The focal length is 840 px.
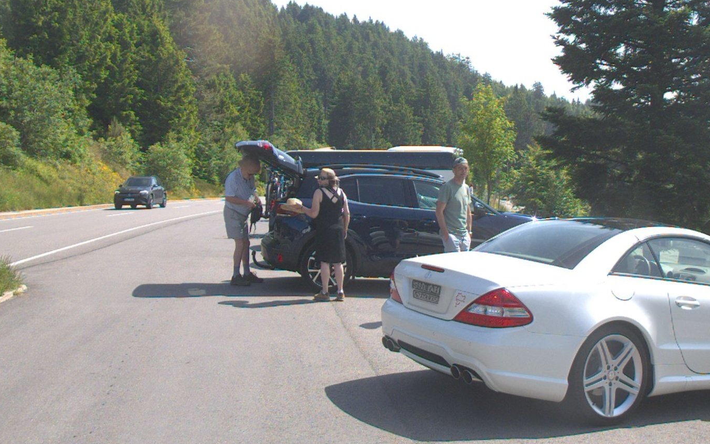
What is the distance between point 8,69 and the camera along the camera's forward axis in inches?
1933

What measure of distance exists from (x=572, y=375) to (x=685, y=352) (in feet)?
3.30

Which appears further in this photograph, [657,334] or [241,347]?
[241,347]

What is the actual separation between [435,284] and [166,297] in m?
5.51

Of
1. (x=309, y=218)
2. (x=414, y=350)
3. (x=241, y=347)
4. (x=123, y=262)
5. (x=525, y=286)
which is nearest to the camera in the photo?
(x=525, y=286)

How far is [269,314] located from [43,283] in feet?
13.6

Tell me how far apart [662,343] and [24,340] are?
5554mm

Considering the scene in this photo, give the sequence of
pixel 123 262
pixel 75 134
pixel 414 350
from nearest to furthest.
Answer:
1. pixel 414 350
2. pixel 123 262
3. pixel 75 134

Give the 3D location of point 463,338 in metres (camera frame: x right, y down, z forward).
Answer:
(0.71, 0.73, 5.55)

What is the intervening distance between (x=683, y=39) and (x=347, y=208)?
442 inches

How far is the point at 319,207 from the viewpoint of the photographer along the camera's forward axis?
1050cm

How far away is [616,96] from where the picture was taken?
19025mm

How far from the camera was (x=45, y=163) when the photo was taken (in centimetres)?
5174

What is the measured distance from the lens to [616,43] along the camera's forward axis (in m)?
19.5

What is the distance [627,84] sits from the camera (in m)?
19.2

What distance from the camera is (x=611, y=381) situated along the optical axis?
18.5ft

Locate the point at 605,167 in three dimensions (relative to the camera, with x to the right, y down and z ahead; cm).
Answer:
(616, -127, 2057)

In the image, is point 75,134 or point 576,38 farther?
point 75,134

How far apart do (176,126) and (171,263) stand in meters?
67.1

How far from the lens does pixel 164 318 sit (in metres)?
9.12

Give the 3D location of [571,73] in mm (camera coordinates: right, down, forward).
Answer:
(5704, -3722, 21916)

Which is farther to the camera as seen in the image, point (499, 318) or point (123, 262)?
point (123, 262)

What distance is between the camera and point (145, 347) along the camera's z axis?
7678 mm
